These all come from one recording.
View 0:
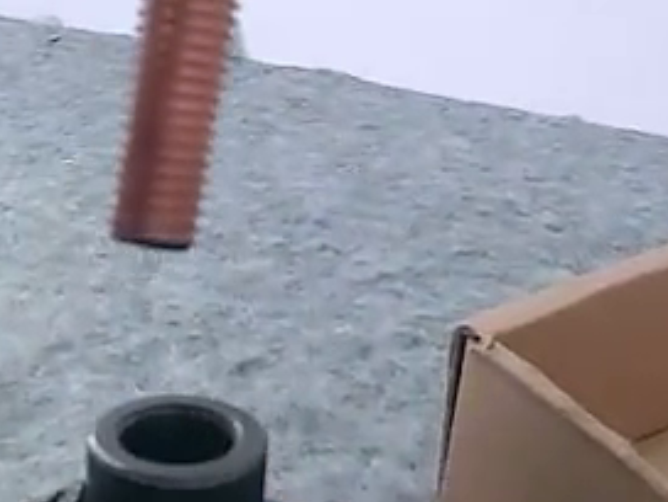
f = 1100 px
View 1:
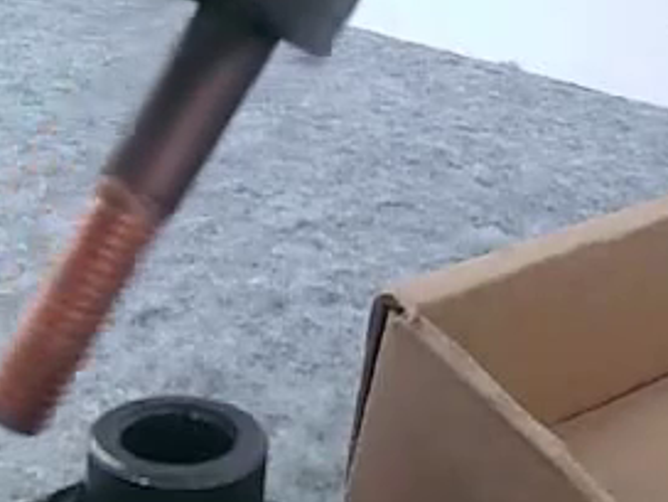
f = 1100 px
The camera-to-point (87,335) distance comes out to 11.4 cm.
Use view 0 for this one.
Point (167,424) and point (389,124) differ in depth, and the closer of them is point (167,424).
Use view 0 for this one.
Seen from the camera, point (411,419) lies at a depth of 24.0 cm.
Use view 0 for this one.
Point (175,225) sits 10.1 cm from the camera.
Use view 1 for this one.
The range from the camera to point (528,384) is 19.7 cm.
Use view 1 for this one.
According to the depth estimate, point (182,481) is 10.5 cm from the camera.
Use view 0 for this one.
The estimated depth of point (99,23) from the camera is 55.8 cm.
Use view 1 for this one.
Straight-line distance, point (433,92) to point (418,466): 23.9 cm.
